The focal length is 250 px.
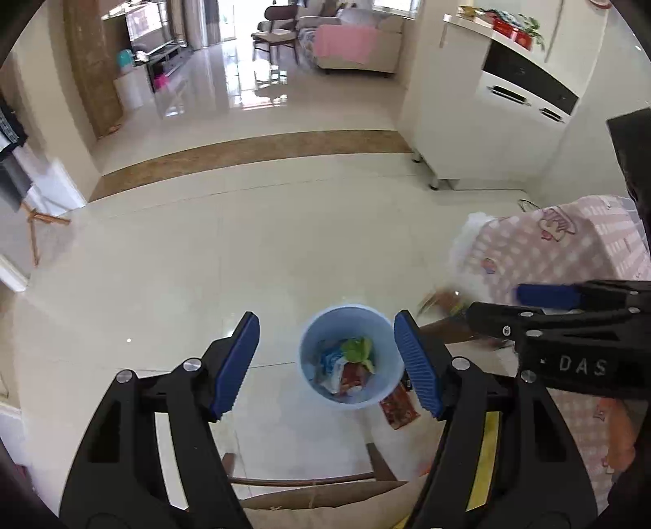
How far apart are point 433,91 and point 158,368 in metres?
1.64

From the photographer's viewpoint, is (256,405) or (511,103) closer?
(256,405)

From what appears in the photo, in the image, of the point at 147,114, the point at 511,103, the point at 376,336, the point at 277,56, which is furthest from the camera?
the point at 277,56

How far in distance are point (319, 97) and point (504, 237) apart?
188.1cm

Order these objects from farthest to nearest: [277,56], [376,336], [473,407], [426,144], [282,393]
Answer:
[277,56] → [426,144] → [282,393] → [376,336] → [473,407]

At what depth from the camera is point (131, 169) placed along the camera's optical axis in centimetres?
115.8

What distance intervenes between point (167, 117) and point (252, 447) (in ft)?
7.29

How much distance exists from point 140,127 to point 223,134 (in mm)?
990

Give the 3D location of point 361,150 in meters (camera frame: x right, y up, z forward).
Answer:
(0.189, 0.559, 1.300)

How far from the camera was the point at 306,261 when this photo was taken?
891mm

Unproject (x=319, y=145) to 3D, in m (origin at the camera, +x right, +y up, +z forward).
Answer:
(-0.043, 0.583, 1.293)

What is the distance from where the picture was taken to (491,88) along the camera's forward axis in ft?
2.21

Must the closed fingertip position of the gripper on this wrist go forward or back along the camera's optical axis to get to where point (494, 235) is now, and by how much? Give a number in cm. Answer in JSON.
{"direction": "forward", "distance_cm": 13.5}

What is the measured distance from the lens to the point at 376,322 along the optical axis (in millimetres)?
558

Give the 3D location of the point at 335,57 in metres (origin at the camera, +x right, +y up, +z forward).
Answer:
(0.081, 1.853, 1.871)

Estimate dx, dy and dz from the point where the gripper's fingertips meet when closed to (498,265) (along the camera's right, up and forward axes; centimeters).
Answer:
(22.6, 1.6, 14.5)

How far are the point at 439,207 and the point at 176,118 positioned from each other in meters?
1.95

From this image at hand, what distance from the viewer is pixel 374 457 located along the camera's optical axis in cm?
45.0

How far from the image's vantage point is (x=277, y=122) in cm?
143.5

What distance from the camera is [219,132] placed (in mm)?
1355

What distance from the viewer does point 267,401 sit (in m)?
0.63

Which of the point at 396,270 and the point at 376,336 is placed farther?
the point at 396,270

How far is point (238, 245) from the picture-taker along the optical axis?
0.91 m

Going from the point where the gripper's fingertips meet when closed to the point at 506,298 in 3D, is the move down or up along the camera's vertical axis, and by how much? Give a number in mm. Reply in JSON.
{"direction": "down", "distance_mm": 27}

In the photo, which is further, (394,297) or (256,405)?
(394,297)

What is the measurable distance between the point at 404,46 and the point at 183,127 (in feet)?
7.02

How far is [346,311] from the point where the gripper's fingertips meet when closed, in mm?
444
